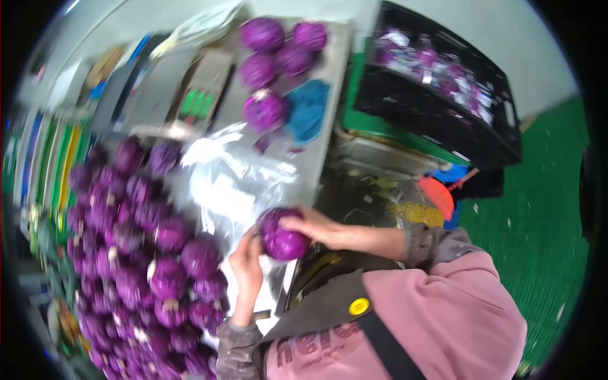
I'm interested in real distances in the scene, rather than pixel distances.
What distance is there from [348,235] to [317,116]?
0.33m

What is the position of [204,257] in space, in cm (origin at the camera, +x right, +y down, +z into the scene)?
(-22.1, 14.8, 40.3)

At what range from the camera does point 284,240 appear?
1.060 ft

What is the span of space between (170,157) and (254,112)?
29.3 centimetres

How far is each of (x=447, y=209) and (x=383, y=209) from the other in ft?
1.72

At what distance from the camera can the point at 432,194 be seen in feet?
3.64

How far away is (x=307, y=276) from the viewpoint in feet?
1.53

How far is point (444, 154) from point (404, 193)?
64.0cm

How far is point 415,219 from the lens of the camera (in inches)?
46.76

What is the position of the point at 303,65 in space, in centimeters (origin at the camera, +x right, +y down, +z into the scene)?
(1.6, -36.0, 45.8)

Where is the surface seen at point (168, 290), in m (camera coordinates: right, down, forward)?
(-0.304, 0.225, 0.339)

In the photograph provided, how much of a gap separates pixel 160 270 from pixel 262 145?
41.3 centimetres

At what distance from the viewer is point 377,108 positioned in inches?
19.94

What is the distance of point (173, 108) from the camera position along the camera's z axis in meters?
0.45

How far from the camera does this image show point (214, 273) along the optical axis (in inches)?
17.15

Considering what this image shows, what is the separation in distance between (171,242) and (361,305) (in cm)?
45.3

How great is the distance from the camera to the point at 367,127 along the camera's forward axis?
2.212ft

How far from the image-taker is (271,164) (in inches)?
20.19
